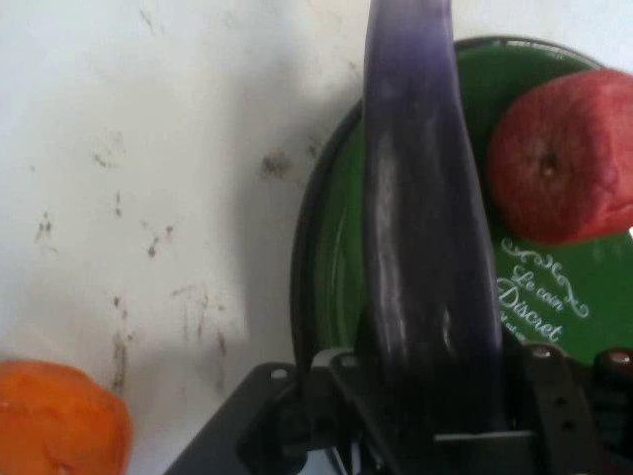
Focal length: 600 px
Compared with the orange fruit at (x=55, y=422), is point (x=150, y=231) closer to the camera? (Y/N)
N
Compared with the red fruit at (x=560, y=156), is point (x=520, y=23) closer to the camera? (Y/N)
N
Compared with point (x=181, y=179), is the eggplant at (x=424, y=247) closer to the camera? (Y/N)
Y
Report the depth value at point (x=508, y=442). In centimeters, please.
around 11.0 cm
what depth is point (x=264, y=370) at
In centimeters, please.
around 13.9 cm
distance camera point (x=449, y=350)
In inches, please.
around 6.0 in
